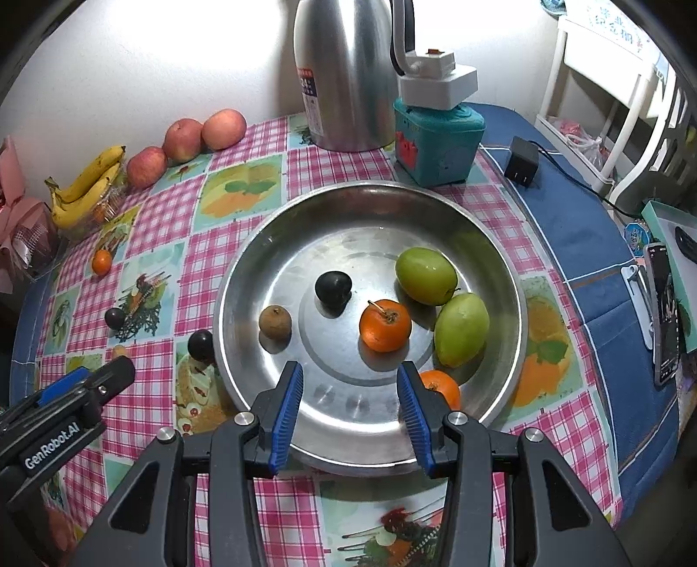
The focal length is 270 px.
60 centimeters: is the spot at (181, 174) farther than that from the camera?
No.

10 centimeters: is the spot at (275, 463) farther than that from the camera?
No.

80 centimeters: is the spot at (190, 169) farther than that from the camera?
No.

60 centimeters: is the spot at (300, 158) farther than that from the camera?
No.

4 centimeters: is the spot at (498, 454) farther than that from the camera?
Yes.

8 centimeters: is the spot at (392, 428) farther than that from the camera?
Yes.

